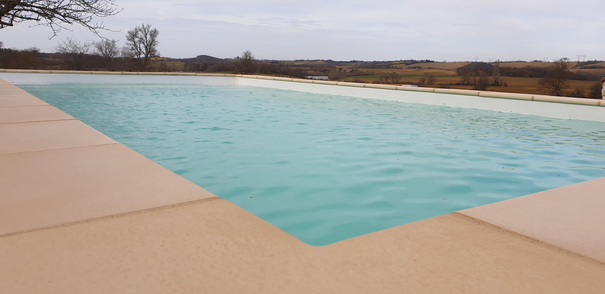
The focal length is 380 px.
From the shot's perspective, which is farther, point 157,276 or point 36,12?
point 36,12

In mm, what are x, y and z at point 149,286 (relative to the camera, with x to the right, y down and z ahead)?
(-319, 290, 783)

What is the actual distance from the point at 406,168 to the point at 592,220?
191 cm

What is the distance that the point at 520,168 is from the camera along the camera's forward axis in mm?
3211

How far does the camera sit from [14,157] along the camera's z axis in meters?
1.90

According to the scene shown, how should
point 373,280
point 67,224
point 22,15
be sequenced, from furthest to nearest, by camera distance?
point 22,15 → point 67,224 → point 373,280

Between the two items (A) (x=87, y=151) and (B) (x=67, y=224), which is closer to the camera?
(B) (x=67, y=224)

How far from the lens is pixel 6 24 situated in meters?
5.96

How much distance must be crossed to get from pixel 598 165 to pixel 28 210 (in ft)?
13.5

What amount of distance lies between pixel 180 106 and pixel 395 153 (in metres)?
4.89

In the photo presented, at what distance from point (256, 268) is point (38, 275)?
1.54ft

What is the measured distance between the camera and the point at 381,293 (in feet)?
2.50

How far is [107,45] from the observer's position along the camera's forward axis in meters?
22.2

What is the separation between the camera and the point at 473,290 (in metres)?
0.78

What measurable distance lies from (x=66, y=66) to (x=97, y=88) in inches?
355

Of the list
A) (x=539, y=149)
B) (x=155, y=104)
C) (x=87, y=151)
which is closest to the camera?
(x=87, y=151)

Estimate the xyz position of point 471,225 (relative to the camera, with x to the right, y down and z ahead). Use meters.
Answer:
(0.52, 0.24, 1.16)

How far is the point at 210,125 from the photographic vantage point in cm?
519

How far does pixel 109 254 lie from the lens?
3.01 feet

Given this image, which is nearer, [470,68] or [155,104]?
[155,104]

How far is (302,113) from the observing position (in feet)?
20.9

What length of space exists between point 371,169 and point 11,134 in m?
2.59

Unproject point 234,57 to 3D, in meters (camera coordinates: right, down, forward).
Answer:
(-3.01, -3.96, 16.61)
